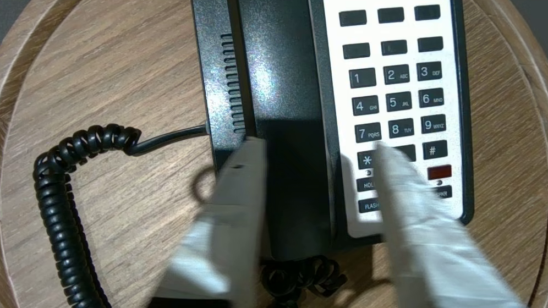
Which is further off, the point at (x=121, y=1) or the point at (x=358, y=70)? the point at (x=121, y=1)
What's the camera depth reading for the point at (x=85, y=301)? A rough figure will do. ~20 centimeters
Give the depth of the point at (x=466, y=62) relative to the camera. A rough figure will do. ~20 centimeters
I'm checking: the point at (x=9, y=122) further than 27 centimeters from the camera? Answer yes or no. no
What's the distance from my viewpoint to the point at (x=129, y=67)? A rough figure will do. ~22 centimeters
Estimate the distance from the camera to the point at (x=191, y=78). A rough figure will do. ~23 centimeters
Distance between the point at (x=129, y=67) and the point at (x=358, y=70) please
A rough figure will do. ~14 centimeters
